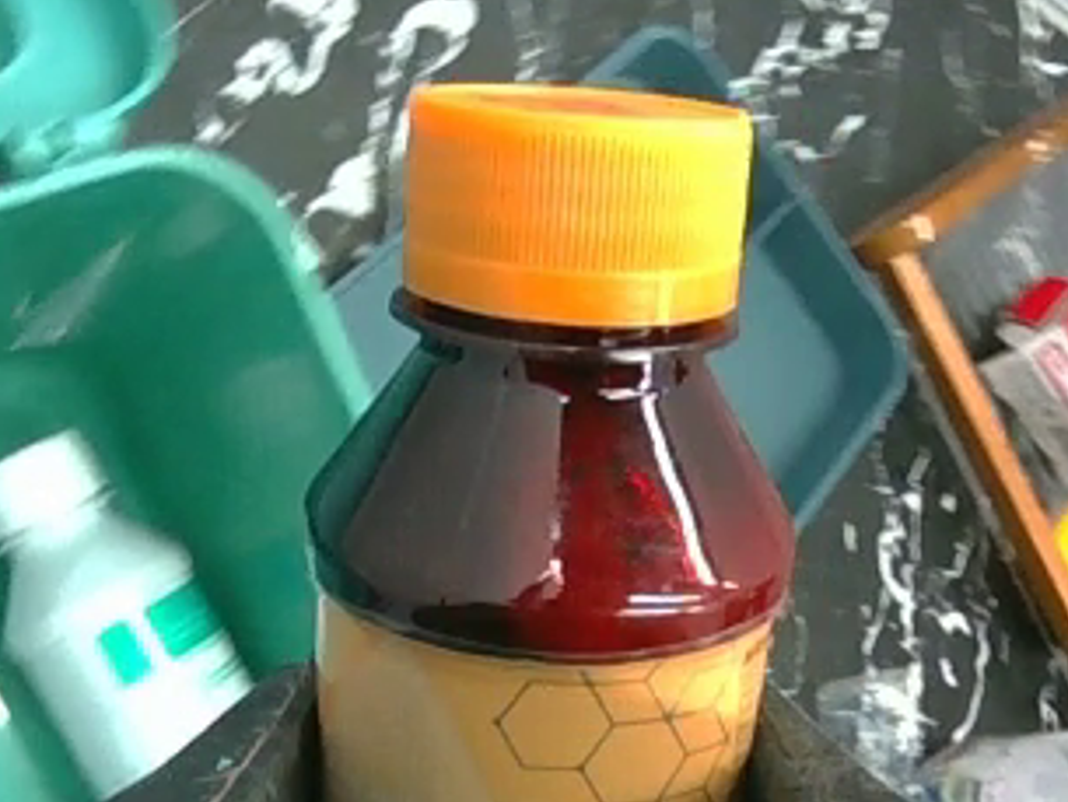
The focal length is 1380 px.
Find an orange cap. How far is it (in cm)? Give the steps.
Pixel: (565, 204)
Opposite edges: (409, 198), (744, 215)
Size in pixels = √((744 - 409)² + (215 - 198)²) = 335 px
Real size ≈ 2.7 cm
Distance from the camera = focal length · real size / size in pixels = 1380 · 2.7 / 335 = 11.1 cm
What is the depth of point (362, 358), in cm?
40.3
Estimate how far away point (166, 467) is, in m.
0.339
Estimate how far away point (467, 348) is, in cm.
11.3
